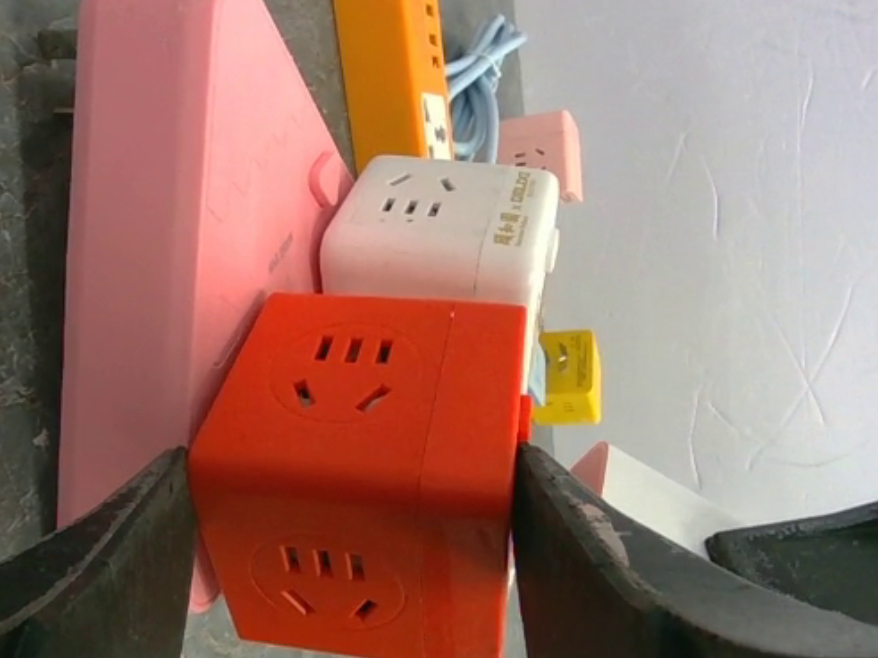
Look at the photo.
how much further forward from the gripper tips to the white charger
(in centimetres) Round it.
8 cm.
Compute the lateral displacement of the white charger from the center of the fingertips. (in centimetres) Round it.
Right 2 cm.
